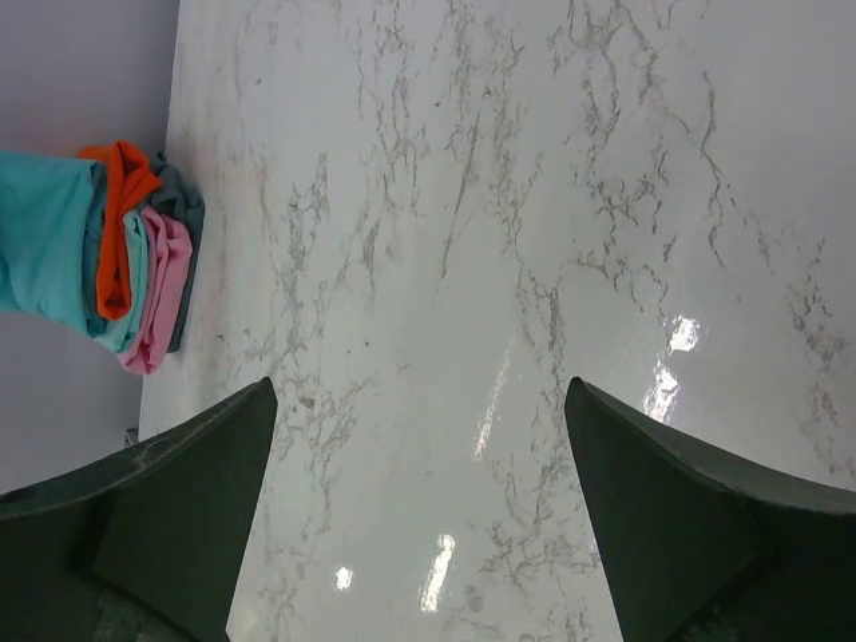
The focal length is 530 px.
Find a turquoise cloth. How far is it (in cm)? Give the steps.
Pixel: (48, 194)
Endpoints: (39, 314), (53, 158)
Span in the image = sqrt((53 - 39)^2 + (314 - 158)^2) = 157 px
Real span ≈ 16.2 cm
Distance from the camera = focal length * real span / span in the image = 530 * 16.2 / 157 = 54.7 cm
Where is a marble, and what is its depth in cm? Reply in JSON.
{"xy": [479, 201], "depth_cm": 26.7}
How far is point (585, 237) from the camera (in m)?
0.221
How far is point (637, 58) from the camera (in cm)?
20.3
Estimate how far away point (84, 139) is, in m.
0.692
